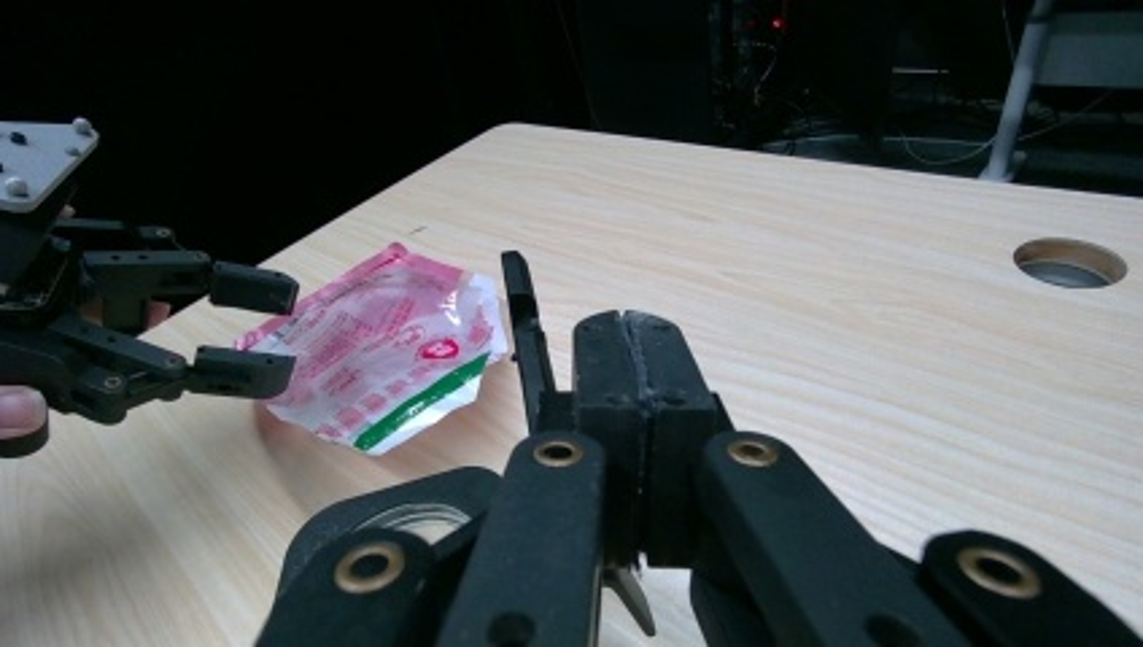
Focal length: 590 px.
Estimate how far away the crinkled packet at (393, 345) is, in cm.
32.9
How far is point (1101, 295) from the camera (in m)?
0.30
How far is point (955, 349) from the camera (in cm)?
29.7
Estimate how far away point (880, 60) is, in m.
1.48
